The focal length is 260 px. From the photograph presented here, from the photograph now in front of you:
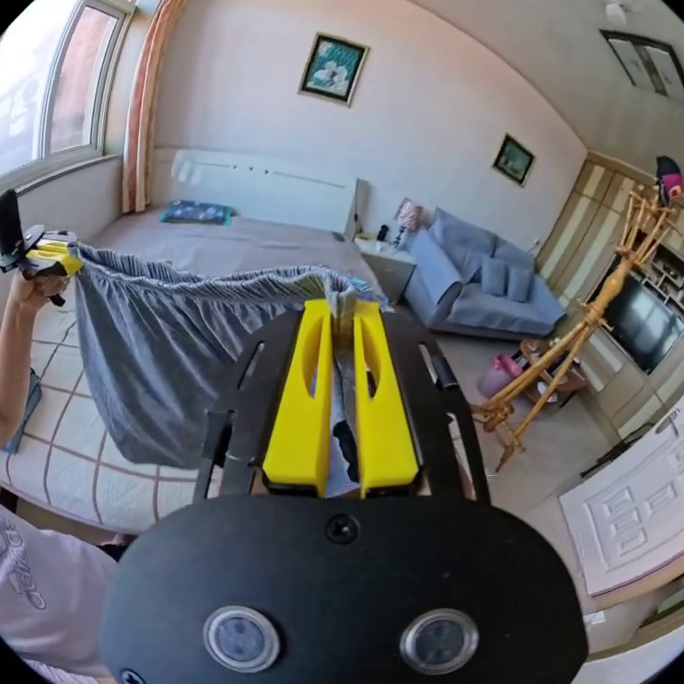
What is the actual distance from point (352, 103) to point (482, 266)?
1922mm

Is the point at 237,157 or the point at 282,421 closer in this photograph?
the point at 282,421

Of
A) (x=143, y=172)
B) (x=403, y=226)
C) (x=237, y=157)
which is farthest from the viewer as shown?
(x=403, y=226)

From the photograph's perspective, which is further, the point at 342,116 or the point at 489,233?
the point at 489,233

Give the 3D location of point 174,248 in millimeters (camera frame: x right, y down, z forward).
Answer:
(-959, -528, 1245)

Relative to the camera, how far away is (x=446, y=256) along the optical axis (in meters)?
1.883

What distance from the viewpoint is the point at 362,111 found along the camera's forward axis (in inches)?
61.20

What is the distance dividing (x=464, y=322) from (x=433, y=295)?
37.5 cm

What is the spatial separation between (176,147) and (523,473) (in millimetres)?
3456

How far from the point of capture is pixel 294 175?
178.2 cm

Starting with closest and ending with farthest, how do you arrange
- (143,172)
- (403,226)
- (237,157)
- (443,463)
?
(443,463)
(143,172)
(237,157)
(403,226)

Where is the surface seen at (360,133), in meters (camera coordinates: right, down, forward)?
(0.138, -1.663, 1.678)

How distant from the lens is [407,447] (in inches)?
2.58

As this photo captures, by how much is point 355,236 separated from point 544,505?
2581mm

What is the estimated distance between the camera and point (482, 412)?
1300 millimetres

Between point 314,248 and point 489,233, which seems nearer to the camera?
point 314,248

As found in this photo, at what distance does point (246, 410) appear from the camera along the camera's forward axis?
0.074m

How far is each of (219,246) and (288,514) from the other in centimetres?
162.2

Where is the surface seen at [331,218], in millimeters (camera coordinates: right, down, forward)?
(-89, -1039, 2045)

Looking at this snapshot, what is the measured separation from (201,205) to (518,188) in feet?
10.304

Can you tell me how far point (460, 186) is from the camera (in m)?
2.083

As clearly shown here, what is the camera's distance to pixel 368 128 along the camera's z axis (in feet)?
5.422

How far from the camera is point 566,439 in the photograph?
1.677m
